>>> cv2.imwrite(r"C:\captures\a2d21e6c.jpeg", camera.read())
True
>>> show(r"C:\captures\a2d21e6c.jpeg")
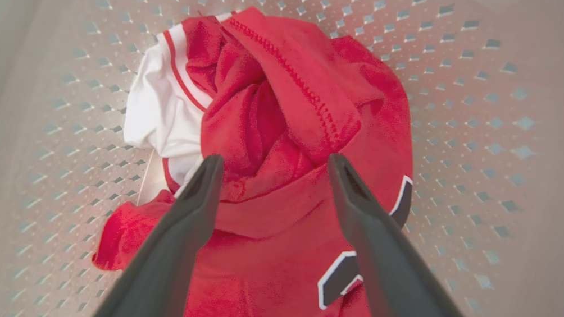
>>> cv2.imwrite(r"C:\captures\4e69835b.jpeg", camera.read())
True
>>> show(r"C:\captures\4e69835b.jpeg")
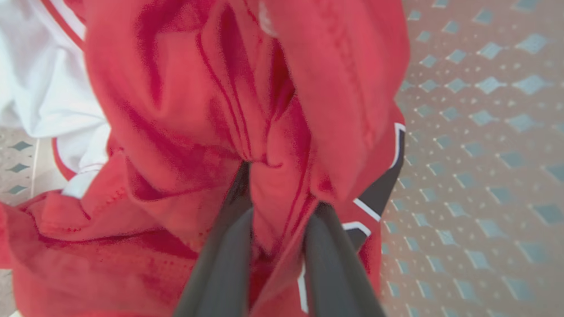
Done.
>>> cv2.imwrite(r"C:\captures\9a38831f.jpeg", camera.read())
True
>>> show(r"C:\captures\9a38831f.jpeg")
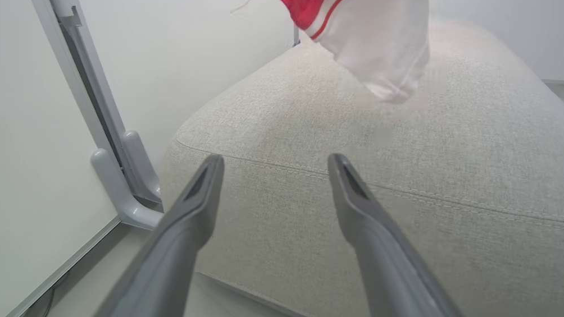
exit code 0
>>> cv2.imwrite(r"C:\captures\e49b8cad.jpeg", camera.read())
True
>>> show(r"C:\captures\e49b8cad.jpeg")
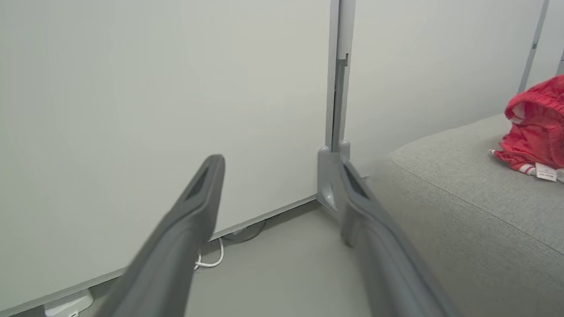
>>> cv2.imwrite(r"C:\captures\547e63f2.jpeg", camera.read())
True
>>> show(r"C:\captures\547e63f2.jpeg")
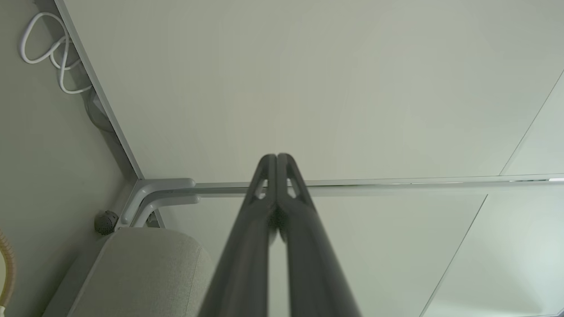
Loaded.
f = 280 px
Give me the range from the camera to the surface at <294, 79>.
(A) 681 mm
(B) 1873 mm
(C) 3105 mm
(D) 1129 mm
(A)

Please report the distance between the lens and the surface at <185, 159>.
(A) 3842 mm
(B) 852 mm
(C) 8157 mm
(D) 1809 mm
(B)

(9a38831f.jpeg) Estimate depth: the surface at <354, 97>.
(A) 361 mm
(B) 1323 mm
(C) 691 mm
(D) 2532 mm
(A)

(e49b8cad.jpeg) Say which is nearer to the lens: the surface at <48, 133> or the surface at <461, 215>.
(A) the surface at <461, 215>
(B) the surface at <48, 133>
(A)

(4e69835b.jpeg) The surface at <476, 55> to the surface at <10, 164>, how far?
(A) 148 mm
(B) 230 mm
(B)

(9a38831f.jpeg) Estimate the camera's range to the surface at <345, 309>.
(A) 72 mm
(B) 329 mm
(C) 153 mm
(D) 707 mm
(B)

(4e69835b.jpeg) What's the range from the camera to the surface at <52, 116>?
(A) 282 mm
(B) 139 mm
(B)

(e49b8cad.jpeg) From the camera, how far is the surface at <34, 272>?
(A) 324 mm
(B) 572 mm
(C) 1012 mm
(B)

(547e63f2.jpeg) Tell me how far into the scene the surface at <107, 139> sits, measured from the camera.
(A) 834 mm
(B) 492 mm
(A)

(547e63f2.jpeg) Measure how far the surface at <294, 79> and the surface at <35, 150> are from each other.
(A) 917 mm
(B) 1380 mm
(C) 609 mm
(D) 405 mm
(C)

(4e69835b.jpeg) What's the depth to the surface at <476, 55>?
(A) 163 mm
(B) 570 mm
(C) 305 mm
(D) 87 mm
(D)

